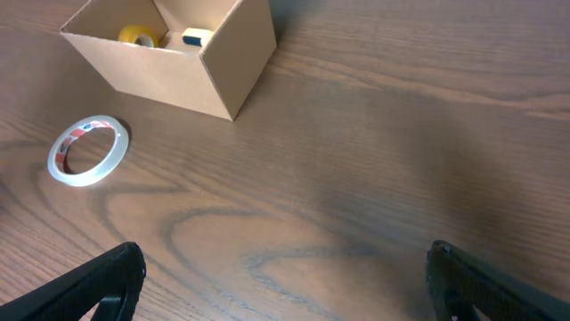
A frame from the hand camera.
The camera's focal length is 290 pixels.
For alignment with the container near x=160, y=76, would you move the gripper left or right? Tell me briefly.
I'm going with left.
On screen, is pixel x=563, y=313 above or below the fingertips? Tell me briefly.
In the photo, pixel x=563, y=313 is below the fingertips.
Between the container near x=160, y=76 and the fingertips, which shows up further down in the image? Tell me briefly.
In the image, the fingertips appear further down.
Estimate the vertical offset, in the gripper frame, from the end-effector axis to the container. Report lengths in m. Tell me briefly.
It's 0.023 m up.
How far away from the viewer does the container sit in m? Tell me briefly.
I'd say 0.314 m.
